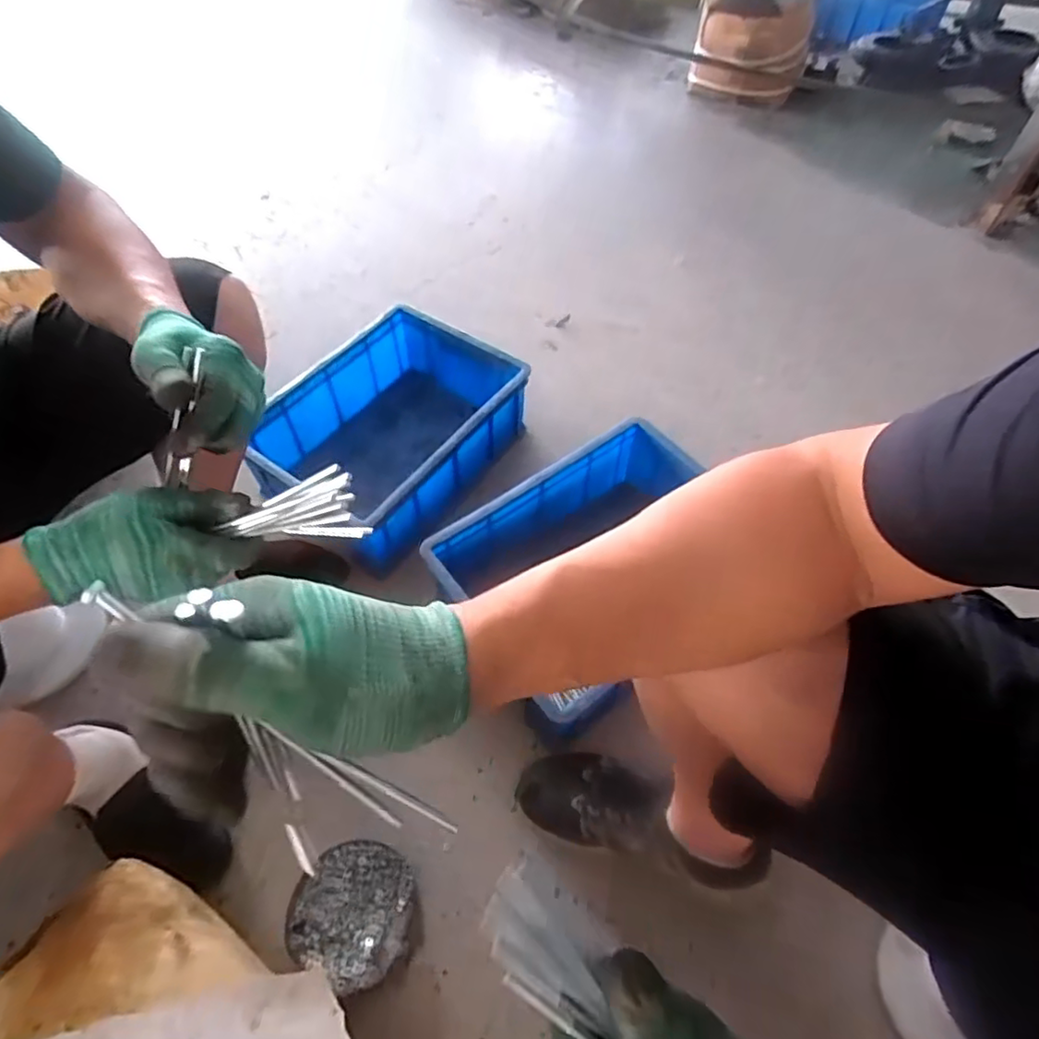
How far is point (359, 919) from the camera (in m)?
0.667
